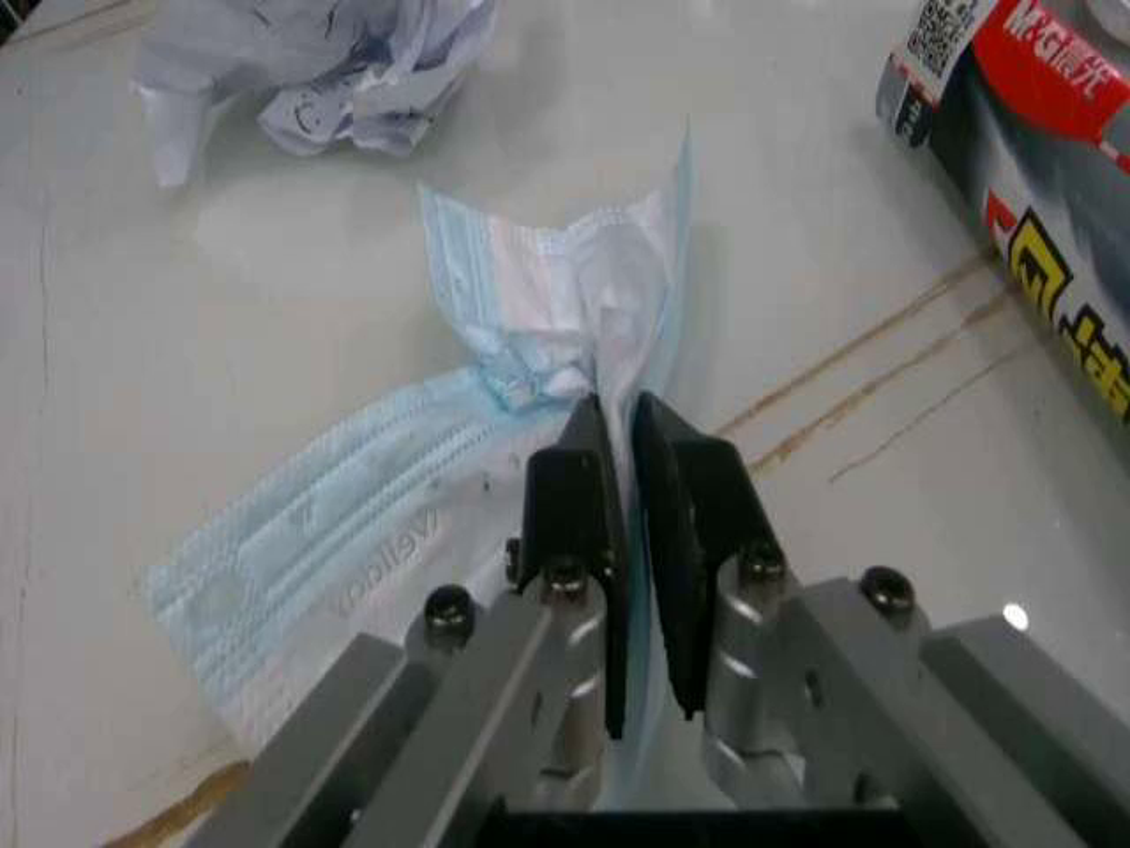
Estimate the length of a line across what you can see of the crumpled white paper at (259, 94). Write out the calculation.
Real size ≈ 11.4 cm
Edges: (138, 94), (451, 94)
Size in pixels = 451 - 138 = 313 px
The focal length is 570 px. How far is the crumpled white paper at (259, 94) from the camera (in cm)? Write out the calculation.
Depth = focal length · real size / size in pixels = 570 · 11.4 / 313 = 20.8 cm
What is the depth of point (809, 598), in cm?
7.8
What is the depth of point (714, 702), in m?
0.09
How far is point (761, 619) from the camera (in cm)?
8.3
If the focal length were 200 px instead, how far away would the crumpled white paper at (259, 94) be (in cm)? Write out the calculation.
Depth = focal length · real size / size in pixels = 200 · 11.4 / 313 = 7.3 cm
